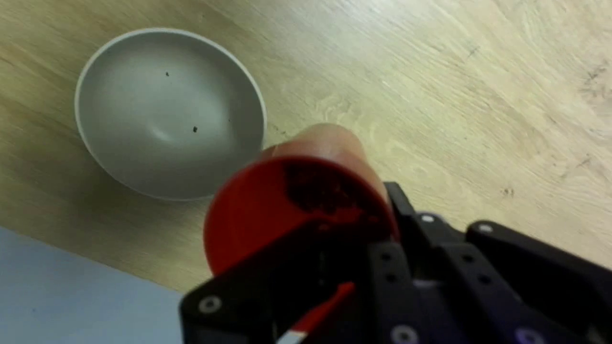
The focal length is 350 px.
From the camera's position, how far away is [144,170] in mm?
332

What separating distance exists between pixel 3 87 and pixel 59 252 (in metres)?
0.187

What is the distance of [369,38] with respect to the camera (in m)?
0.346

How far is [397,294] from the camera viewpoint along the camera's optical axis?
8.1 cm

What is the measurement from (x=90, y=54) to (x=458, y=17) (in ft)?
1.148

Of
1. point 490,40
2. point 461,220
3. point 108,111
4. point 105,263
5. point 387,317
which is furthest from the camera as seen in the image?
point 461,220

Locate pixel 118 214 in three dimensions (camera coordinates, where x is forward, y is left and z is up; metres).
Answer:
(0.388, 0.209, -0.045)

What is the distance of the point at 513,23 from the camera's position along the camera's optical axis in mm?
361

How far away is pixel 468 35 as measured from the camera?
0.359m

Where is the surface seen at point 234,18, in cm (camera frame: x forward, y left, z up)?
(31.9, 6.7, 14.1)

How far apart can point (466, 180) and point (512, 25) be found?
7.06 inches

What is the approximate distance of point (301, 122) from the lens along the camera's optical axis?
1.224 feet

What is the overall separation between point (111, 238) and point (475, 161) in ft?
1.438

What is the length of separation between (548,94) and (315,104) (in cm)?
27.2

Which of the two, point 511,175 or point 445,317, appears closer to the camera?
point 445,317

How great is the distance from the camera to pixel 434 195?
441 mm

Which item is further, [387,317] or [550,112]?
[550,112]

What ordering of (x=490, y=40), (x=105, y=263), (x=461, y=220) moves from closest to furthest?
(x=490, y=40) < (x=105, y=263) < (x=461, y=220)

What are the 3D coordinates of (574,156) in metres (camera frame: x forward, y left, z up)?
(0.450, -0.341, 0.022)

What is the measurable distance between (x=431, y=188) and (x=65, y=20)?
16.27 inches

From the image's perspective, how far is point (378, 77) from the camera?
0.364 metres

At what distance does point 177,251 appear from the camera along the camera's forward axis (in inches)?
16.60

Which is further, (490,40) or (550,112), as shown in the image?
(550,112)
